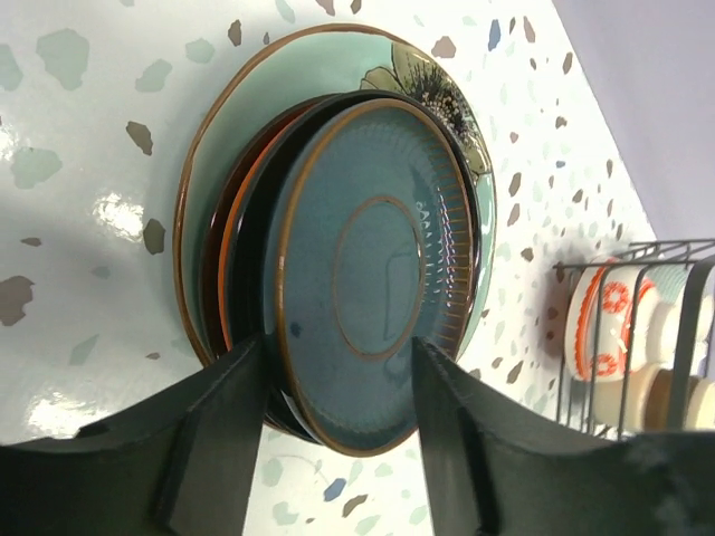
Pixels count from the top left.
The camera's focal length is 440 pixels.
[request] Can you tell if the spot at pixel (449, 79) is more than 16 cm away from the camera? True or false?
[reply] True.
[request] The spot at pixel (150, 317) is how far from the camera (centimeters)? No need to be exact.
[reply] 18 cm.
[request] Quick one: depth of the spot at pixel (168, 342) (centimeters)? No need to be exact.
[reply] 18 cm.
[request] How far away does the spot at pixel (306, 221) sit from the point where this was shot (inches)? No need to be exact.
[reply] 6 in.
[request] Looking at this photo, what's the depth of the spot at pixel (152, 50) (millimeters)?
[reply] 163 mm.
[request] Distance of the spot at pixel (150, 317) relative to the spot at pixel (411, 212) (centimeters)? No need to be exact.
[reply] 12 cm.
